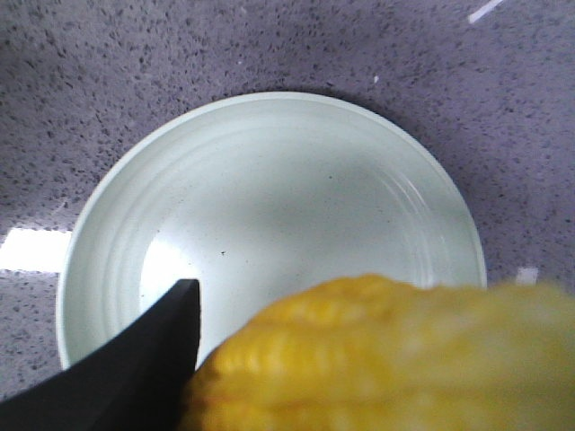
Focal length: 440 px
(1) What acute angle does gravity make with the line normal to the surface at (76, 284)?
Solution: 44 deg
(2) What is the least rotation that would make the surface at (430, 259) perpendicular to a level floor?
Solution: 60 deg
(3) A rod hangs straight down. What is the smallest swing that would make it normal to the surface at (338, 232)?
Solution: 5 deg
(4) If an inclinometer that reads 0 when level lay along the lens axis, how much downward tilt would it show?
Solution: 78 deg
